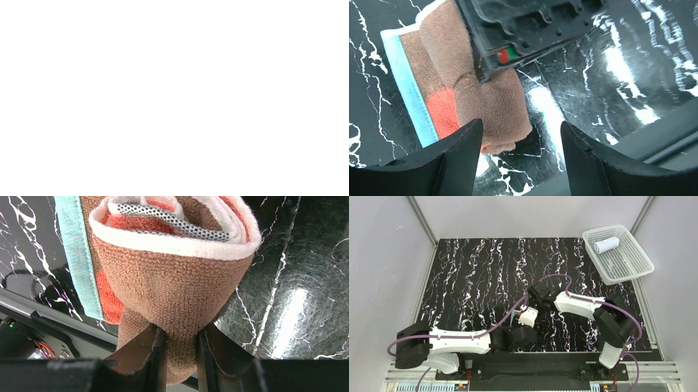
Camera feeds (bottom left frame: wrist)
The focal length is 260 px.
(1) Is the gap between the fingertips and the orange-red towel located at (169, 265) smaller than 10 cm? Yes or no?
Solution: yes
